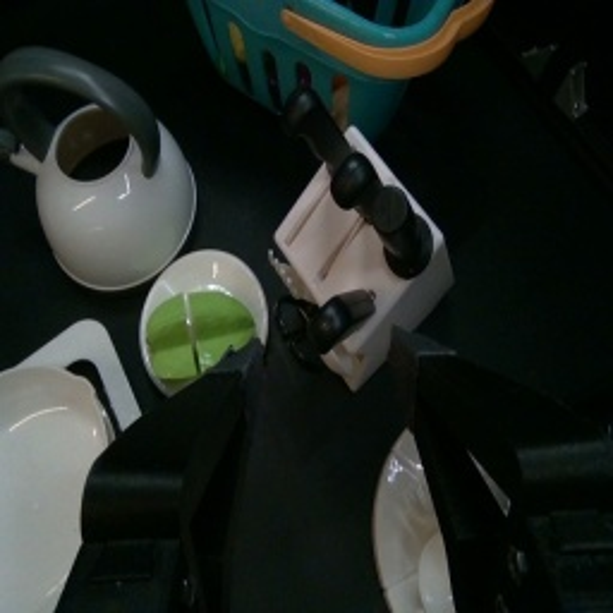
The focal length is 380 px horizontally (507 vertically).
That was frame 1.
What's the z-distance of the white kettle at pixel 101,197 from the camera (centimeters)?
26.2 cm
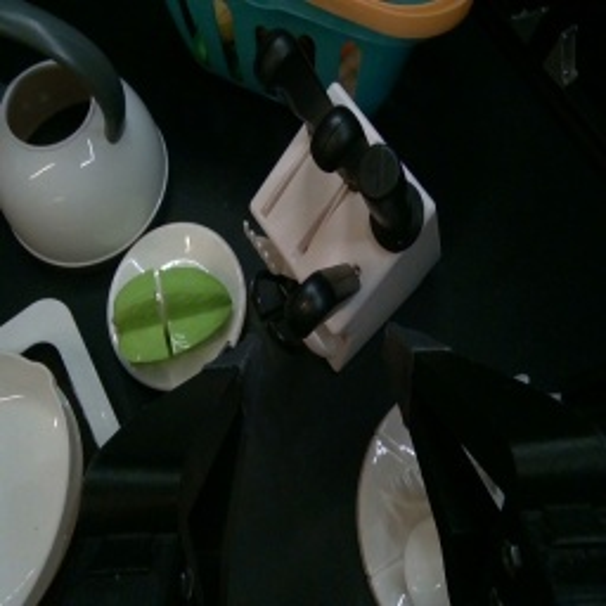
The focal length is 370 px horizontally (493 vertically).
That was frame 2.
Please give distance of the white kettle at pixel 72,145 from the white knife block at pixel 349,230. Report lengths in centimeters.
18.8 cm
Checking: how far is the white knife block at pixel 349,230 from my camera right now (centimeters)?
16.9 cm
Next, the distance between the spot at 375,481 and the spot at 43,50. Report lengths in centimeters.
26.9 cm
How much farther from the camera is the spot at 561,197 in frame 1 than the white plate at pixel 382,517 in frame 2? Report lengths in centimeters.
11.4 cm
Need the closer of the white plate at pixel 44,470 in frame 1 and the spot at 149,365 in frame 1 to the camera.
The white plate at pixel 44,470 in frame 1
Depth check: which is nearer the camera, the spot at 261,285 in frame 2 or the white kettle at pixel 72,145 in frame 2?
The spot at 261,285 in frame 2
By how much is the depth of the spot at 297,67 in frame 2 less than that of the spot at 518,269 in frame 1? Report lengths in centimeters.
18.9 cm
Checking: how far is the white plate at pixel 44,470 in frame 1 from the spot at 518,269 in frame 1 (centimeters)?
36.4 cm
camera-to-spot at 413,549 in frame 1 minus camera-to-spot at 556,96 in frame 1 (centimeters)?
-12.0 cm
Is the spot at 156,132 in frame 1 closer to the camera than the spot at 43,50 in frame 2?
No
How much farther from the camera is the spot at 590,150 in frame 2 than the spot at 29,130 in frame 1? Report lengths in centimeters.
8.2 cm
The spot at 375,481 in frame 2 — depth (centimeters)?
24.1 cm
